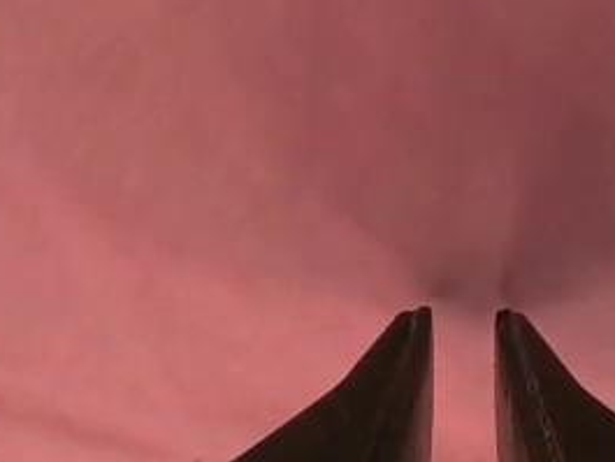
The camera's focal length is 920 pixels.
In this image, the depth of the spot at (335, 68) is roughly 12.1 centimetres.
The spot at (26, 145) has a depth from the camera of 14.6 centimetres.
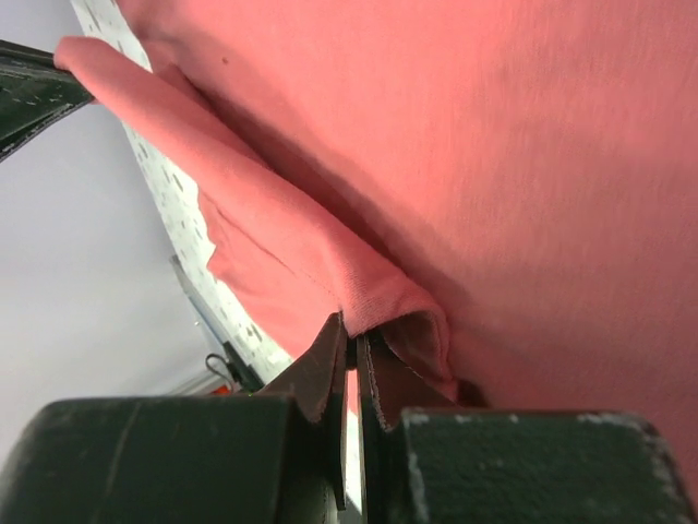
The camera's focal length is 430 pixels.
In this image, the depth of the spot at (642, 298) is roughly 8.2 centimetres.
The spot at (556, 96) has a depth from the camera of 7.8 centimetres.
